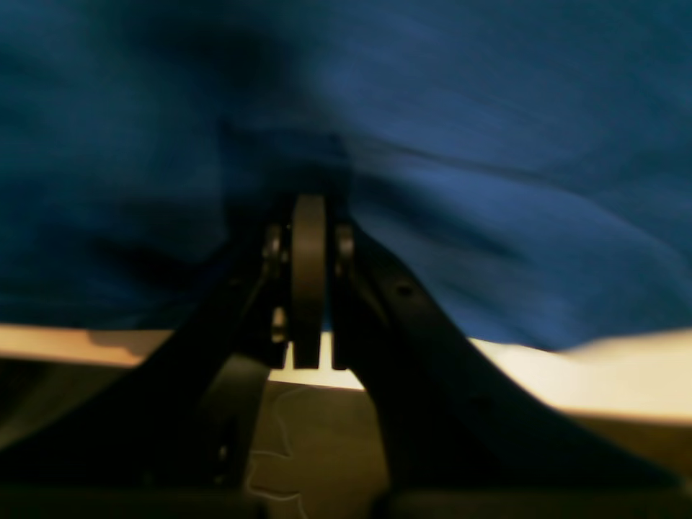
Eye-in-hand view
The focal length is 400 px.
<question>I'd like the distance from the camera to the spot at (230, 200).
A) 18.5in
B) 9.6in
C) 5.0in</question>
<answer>C</answer>
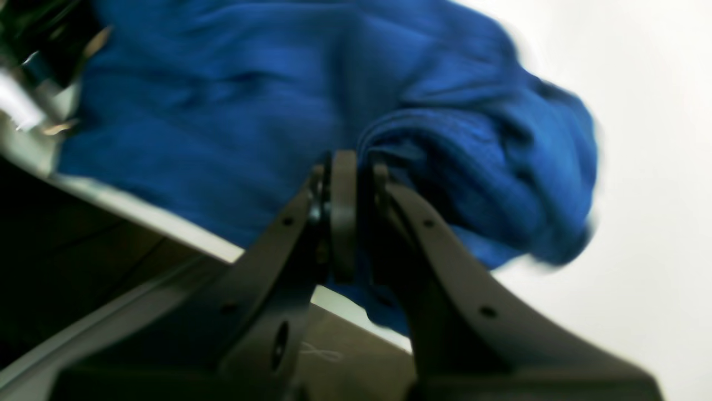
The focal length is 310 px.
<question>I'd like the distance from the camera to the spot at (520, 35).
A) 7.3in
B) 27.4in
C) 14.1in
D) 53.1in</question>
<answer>A</answer>
